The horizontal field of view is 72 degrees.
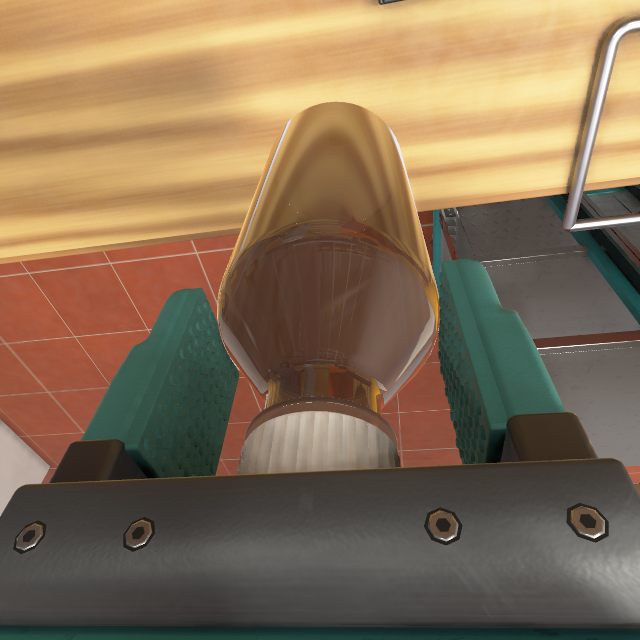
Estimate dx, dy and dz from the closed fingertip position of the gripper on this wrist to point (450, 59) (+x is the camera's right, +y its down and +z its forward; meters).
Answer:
(0.110, -0.225, 0.245)

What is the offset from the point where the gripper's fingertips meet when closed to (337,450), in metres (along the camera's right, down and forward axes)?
(0.001, 0.022, -0.053)

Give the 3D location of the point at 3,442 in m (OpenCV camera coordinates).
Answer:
(-1.494, 0.578, 2.067)

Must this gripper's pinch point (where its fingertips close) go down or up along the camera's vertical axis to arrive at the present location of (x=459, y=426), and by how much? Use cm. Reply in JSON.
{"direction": "down", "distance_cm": 2.4}

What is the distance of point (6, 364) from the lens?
5.911 ft

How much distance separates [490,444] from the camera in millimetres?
79

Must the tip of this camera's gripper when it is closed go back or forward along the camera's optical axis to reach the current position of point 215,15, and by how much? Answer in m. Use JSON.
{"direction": "forward", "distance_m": 0.231}

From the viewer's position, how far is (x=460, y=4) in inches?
13.81

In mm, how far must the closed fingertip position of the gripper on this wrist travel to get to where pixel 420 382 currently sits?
1699

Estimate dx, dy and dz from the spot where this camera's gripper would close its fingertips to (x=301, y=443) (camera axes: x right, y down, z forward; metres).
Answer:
(-0.006, 0.021, -0.052)

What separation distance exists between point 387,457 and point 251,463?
1.02 inches

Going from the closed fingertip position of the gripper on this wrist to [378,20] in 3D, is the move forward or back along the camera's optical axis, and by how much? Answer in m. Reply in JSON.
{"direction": "forward", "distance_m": 0.229}

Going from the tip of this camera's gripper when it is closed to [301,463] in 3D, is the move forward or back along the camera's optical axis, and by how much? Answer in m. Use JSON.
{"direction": "back", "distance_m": 0.055}

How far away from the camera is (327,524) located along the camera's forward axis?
0.060 m

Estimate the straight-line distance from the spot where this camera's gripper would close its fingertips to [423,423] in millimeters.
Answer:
1922

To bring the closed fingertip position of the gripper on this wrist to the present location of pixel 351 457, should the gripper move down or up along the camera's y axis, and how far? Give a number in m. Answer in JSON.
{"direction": "down", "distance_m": 0.023}

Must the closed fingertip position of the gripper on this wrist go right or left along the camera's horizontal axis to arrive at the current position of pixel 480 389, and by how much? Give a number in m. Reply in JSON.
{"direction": "right", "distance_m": 0.028}

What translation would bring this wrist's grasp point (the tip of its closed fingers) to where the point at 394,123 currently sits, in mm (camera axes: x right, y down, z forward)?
(68, -187, 281)
